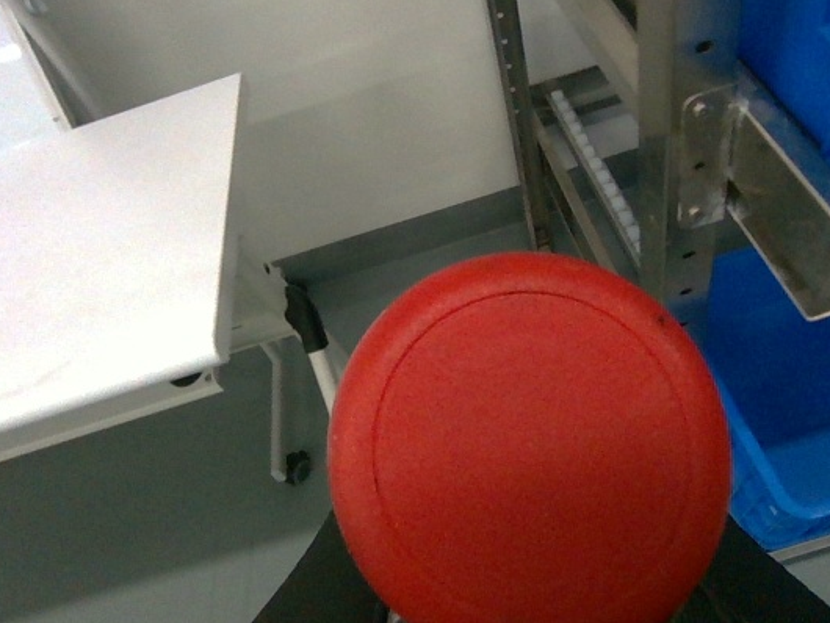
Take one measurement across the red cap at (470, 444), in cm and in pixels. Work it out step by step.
Physical span: about 3.9 cm
Edge pixels: (329, 444), (727, 444)
Span in pixels = 727 - 329 = 398 px
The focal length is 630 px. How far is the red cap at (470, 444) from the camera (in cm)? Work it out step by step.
Depth = focal length * physical span / span in pixels = 630 * 3.9 / 398 = 6.2 cm
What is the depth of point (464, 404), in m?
0.06
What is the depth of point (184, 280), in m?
0.56
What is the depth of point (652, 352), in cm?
6.1
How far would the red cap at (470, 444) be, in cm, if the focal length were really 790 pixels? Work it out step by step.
Depth = focal length * physical span / span in pixels = 790 * 3.9 / 398 = 7.7 cm
